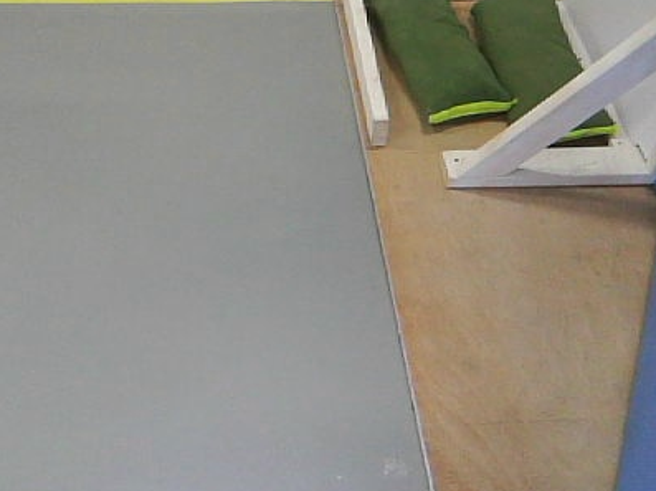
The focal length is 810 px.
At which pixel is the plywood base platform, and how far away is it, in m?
(521, 313), 1.498 m
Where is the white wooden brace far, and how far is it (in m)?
(531, 162), 1.665 m
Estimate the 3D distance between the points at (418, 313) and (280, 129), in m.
0.560
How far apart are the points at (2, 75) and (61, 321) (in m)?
0.760
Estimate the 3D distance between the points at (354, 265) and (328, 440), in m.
0.362
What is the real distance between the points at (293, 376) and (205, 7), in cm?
106.6
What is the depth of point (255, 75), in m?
1.958
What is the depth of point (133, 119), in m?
1.850
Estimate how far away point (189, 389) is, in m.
1.412
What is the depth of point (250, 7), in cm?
211.7
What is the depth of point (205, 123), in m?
1.841
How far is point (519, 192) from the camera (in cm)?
167.7
